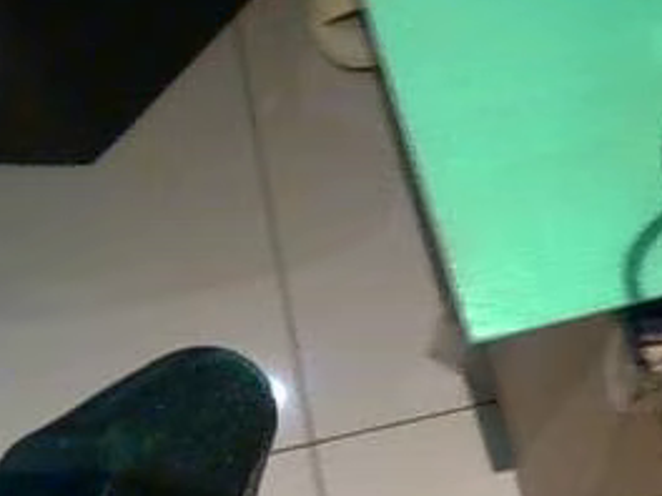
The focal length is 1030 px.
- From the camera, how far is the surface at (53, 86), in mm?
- It's about 925 mm away.
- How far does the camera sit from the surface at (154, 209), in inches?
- 38.8 in.
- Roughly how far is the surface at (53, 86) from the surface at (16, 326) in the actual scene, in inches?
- Estimated: 8.4 in.
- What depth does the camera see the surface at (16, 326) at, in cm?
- The depth is 94.8 cm.
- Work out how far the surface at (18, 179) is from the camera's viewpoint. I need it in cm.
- Maybe 101.7 cm.
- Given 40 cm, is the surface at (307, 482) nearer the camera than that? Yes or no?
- no
